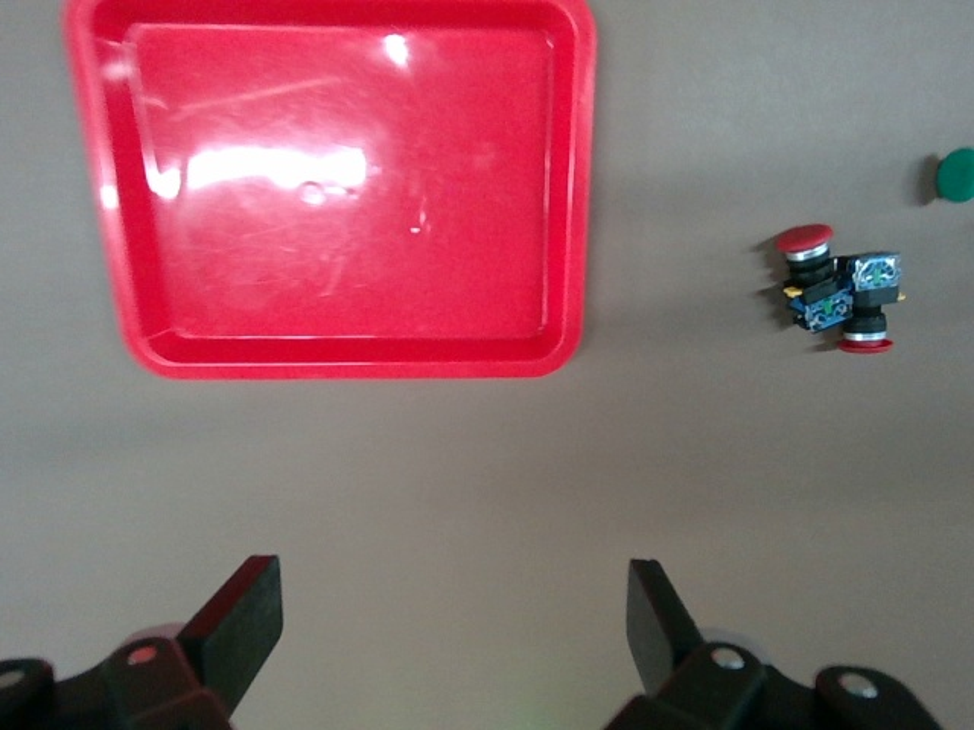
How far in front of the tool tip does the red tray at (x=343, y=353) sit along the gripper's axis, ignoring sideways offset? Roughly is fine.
Approx. 11 inches.
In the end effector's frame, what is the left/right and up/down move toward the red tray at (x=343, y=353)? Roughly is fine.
Move 4 inches to the left and 2 inches up.
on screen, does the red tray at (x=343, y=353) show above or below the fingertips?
The red tray at (x=343, y=353) appears above the fingertips in the image.
